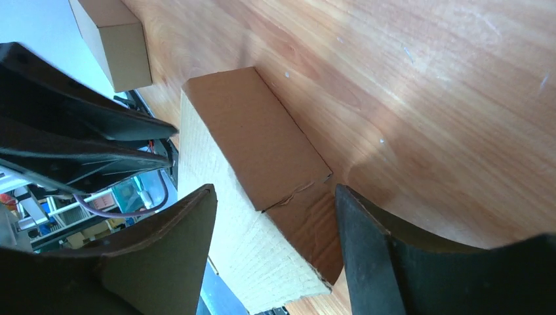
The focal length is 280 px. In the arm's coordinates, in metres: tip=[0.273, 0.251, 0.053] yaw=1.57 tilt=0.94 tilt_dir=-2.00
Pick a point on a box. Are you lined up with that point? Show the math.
Box: pixel (248, 152)
Going straight down, the gripper lands at: (263, 189)
Offset right in the picture ≈ -0.018 m
Offset up in the picture ≈ 0.013 m
Picture right, in the arm's axes = (cos(yaw), sin(yaw)) = (cos(1.57), sin(1.57)) = (0.001, 1.000)
Picture up, in the arm's axes = (-sin(yaw), cos(yaw)) = (-1.000, 0.001)
Move = offset right × picture right + offset up × picture up = -0.018 × (0.001, 1.000) + 0.013 × (-1.000, 0.001) = (-0.013, -0.018) m
Target = tip + move = (0.273, 0.251) + (-0.013, -0.018) = (0.260, 0.233) m
Distance to move = √((-0.013)² + (-0.018)²) = 0.022 m
Lined up (within 0.02 m)? 0.022 ≥ 0.02, so no
